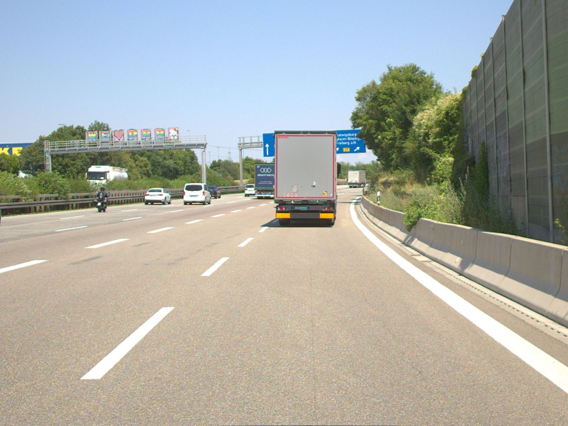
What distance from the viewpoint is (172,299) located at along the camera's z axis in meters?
17.0

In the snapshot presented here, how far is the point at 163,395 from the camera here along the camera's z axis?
356 inches

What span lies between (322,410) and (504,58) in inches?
936

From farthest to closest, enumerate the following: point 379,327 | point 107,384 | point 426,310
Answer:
point 426,310
point 379,327
point 107,384

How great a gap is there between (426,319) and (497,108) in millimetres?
21474

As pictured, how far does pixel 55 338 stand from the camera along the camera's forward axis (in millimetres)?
12696

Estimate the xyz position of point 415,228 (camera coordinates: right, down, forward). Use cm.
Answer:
(405, 49, 3733)

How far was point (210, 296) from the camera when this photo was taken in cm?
1762

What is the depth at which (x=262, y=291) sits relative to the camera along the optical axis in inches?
724

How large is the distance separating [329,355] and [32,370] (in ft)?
8.90

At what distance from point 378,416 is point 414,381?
1.58m

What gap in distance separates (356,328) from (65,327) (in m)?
3.28

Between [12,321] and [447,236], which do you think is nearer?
[12,321]

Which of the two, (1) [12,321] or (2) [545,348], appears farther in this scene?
(1) [12,321]

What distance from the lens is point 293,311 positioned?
1538cm

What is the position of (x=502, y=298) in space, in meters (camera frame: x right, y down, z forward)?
(3.13, 1.21, 17.37)

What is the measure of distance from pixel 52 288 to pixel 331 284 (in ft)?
14.4

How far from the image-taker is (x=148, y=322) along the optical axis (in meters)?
14.2

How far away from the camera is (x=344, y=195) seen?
4932 cm

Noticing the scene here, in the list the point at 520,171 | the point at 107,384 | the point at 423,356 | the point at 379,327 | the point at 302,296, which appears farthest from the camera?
the point at 520,171

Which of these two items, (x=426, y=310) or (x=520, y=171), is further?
(x=520, y=171)

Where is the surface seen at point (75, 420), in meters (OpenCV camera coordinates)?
(-1.40, 1.38, 8.22)

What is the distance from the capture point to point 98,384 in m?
9.71
